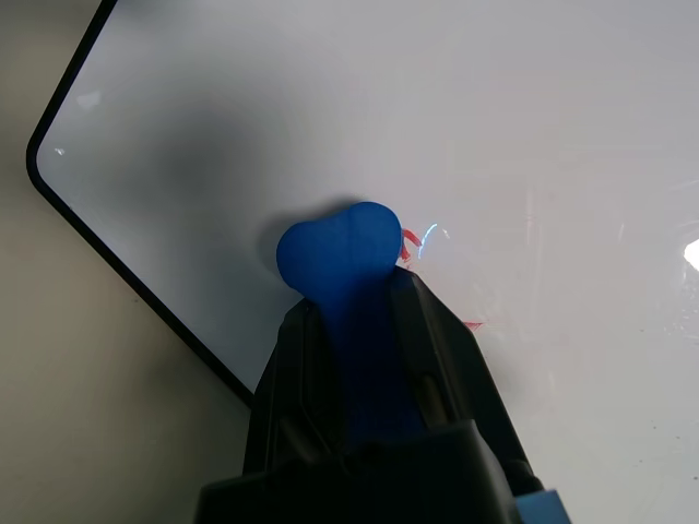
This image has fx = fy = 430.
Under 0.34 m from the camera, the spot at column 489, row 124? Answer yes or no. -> Yes
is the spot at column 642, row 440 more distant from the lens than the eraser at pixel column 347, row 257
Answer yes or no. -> Yes
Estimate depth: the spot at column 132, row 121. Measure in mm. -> 158 mm
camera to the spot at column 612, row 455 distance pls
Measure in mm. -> 150 mm
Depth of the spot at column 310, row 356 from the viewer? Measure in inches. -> 4.1 in
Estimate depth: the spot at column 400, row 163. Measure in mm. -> 147 mm
